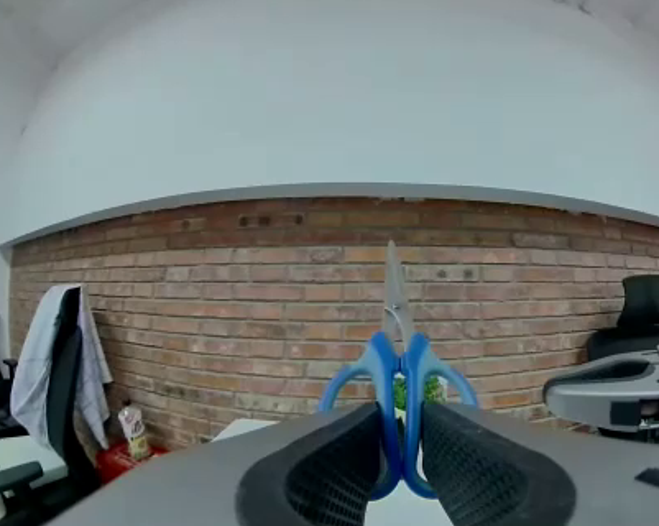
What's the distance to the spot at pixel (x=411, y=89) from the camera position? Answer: 26.7 in
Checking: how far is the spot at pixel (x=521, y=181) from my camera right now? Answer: 22.4 in
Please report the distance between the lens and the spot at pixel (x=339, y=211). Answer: 32.2 in
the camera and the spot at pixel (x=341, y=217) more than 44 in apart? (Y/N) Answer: N
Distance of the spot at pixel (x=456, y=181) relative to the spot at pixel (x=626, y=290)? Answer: 27.6 in
